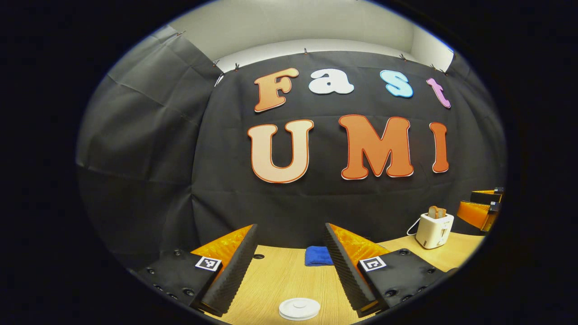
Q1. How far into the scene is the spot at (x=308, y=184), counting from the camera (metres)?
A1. 0.622 metres

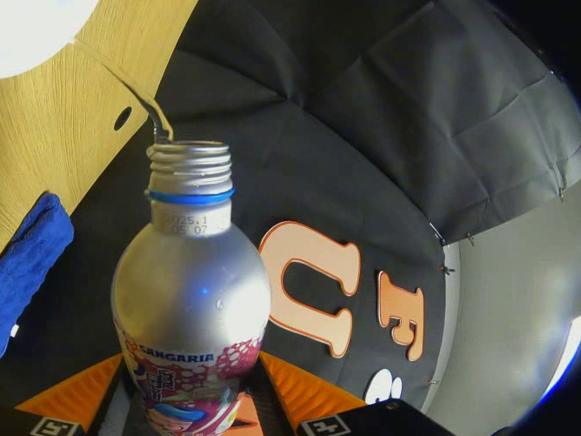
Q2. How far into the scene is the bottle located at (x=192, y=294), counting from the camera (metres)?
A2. 0.077 metres

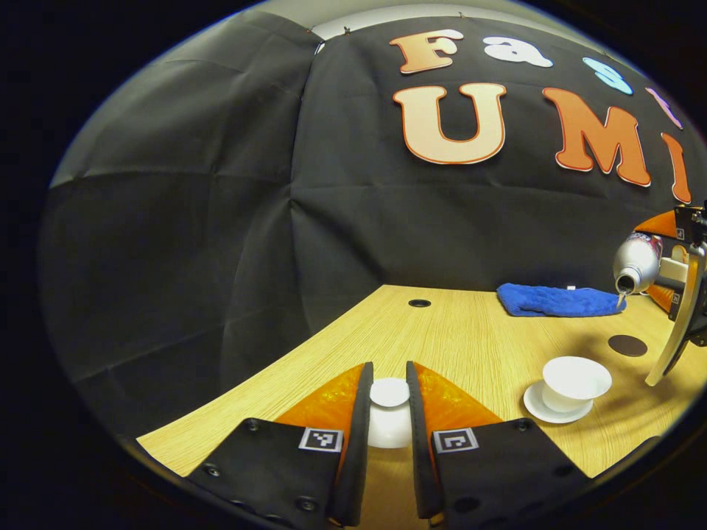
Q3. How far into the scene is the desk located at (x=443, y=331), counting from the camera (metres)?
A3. 0.387 metres

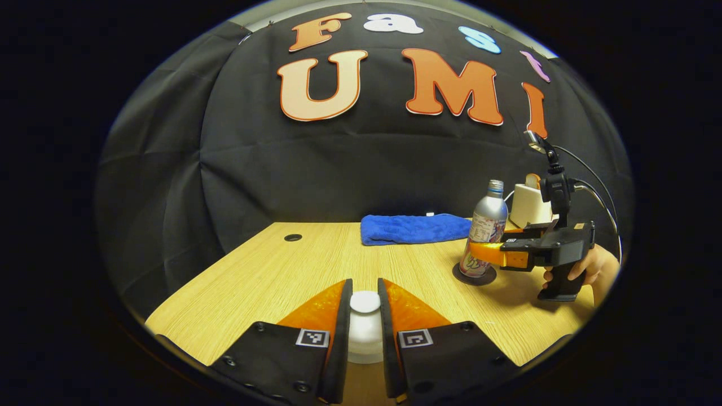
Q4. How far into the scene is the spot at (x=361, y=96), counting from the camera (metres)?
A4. 0.470 metres

